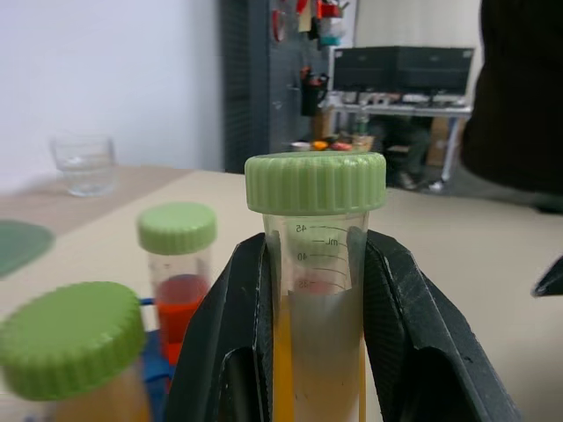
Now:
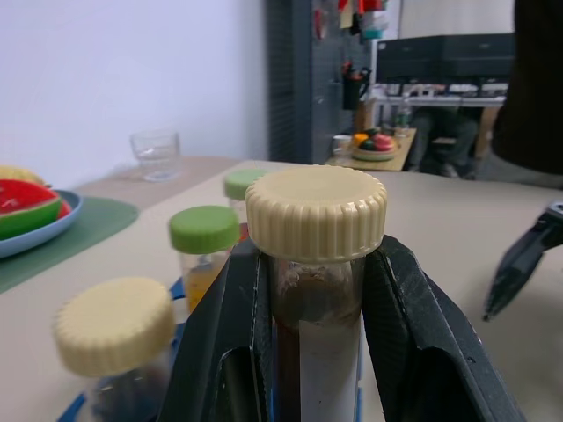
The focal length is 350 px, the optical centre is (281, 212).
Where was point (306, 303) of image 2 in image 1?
moved
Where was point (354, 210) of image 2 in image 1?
moved
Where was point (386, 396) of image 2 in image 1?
on the gripper
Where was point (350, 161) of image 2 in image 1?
hidden
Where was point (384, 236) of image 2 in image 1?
on the gripper
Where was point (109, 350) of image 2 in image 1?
moved
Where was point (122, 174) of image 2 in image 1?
[43, 187]
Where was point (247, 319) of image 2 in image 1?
on the gripper
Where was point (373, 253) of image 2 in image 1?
on the gripper
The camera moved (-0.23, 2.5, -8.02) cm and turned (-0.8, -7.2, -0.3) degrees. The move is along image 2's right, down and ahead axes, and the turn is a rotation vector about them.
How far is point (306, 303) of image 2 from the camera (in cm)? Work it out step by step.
In image 1: it moved, so can't triangulate
Estimated depth: about 7.9 cm
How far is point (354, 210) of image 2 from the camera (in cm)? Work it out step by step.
In image 1: it moved, so can't triangulate
Estimated depth: about 6.8 cm
